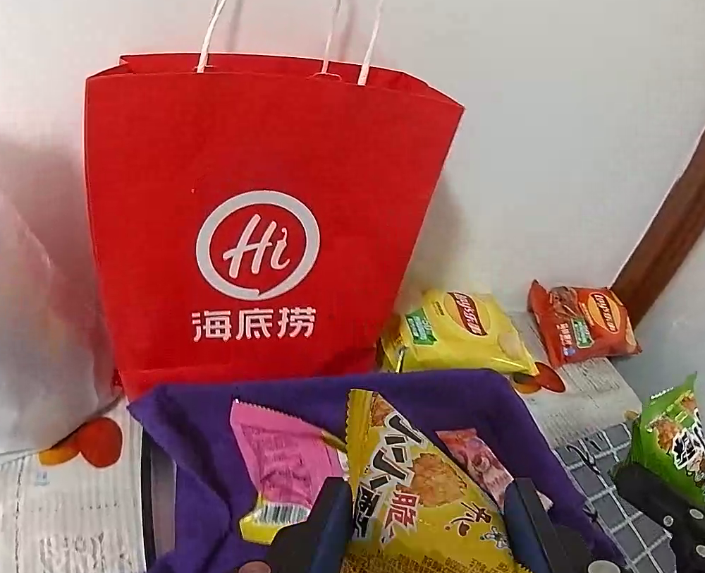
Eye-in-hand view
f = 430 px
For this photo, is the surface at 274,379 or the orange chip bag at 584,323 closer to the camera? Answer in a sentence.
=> Between the surface at 274,379 and the orange chip bag at 584,323, the one more in the foreground is the surface at 274,379.
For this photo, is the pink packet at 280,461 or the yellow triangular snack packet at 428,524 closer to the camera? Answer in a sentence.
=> Between the pink packet at 280,461 and the yellow triangular snack packet at 428,524, the one more in the foreground is the yellow triangular snack packet.
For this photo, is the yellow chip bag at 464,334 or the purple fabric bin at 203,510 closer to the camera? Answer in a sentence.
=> Between the yellow chip bag at 464,334 and the purple fabric bin at 203,510, the one more in the foreground is the purple fabric bin.
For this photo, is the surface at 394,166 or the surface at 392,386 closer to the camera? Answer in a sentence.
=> Between the surface at 394,166 and the surface at 392,386, the one more in the foreground is the surface at 394,166.
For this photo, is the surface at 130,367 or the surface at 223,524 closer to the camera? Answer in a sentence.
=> Between the surface at 130,367 and the surface at 223,524, the one more in the foreground is the surface at 223,524.
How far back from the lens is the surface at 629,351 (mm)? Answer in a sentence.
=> The z-distance from the camera to the surface at 629,351 is 552 millimeters.
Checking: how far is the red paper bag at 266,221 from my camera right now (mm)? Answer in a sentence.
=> The distance from the camera to the red paper bag at 266,221 is 278 millimeters.
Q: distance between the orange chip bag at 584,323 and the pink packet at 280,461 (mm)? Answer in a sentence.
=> The estimated distance from the pink packet at 280,461 to the orange chip bag at 584,323 is 447 millimeters.
